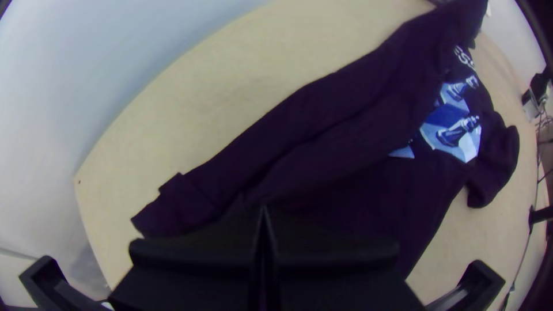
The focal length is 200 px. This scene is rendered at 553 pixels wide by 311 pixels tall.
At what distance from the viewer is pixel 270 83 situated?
0.766 feet

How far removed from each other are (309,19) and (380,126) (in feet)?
0.760

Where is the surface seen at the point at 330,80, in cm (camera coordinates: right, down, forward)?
(7.7, -9.0, 20.3)

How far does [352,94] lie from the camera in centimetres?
19.2

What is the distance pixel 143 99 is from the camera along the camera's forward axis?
26.7 centimetres

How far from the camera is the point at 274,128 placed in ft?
0.623

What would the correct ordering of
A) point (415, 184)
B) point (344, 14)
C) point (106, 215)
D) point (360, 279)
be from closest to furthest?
point (360, 279) → point (415, 184) → point (106, 215) → point (344, 14)

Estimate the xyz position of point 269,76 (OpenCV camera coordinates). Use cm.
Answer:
(0.9, -10.5, 23.7)

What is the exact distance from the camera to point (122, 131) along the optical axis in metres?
0.255

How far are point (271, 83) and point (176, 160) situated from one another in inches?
5.84

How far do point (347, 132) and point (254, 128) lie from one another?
0.090 m

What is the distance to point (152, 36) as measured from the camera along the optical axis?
246 millimetres

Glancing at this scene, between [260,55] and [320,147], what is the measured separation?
0.167 m

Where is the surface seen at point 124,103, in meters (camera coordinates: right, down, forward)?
(-0.250, -0.101, 0.285)

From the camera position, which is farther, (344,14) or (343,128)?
(344,14)

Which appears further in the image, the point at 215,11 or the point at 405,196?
the point at 215,11

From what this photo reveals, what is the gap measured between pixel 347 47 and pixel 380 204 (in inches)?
8.72

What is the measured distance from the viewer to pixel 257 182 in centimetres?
17.6

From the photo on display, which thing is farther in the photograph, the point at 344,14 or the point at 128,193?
the point at 344,14

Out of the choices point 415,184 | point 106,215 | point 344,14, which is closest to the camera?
point 415,184

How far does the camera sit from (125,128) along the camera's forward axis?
10.05 inches

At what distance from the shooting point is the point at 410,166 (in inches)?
6.13

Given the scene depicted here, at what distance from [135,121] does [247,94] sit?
18.0 cm
